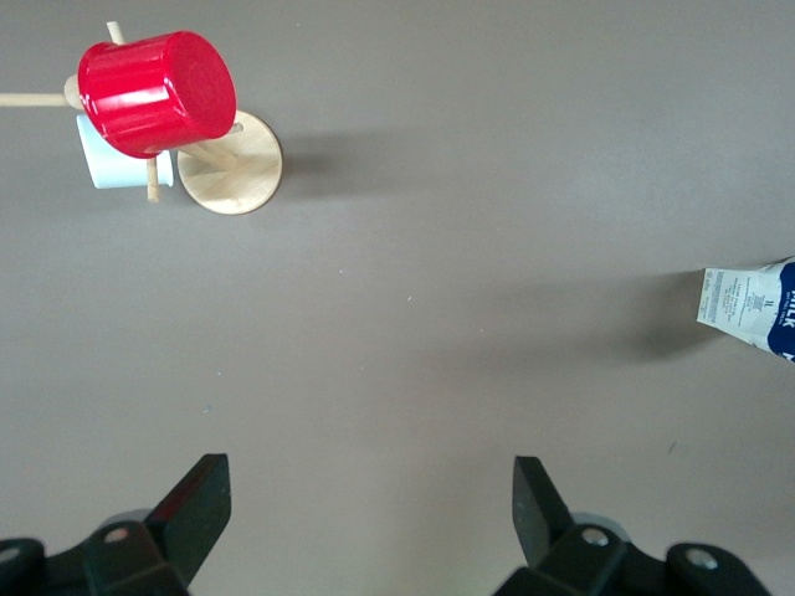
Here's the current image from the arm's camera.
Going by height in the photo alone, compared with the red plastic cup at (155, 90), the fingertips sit lower.
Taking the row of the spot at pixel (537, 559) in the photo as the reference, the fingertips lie above it.
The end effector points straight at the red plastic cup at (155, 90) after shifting 14.0 centimeters left and 18.1 centimeters up.
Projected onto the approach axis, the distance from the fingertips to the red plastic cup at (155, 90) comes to 14.3 centimeters.
